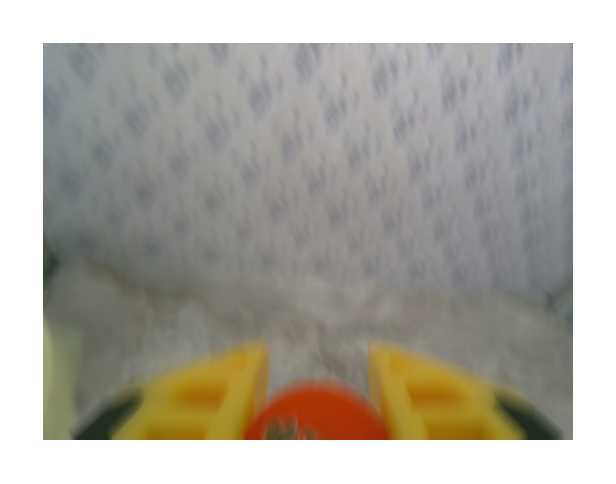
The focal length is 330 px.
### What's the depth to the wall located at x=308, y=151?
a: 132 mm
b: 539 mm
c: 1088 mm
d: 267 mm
b

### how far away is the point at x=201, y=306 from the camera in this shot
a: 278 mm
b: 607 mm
b

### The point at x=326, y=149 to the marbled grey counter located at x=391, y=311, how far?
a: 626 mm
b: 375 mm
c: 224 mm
b

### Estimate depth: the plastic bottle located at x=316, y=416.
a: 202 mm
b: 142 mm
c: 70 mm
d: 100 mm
c

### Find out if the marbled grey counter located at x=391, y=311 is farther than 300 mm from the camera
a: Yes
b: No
a

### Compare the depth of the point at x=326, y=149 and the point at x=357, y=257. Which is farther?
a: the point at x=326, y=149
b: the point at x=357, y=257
b

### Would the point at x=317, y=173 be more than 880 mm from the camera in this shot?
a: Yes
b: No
b

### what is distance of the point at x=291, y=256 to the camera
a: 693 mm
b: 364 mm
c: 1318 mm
a

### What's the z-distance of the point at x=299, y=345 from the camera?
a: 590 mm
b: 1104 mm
a

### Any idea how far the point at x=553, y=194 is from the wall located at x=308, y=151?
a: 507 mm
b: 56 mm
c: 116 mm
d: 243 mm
a

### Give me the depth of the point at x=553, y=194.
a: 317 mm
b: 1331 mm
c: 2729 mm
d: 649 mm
d

